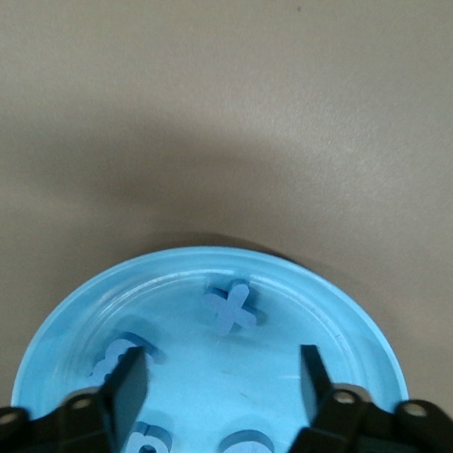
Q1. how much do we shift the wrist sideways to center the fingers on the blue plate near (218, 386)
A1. left: 4 millimetres

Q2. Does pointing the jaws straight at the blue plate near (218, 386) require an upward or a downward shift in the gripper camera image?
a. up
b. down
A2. b.

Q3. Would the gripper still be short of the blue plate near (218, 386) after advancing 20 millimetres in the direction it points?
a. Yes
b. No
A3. a.

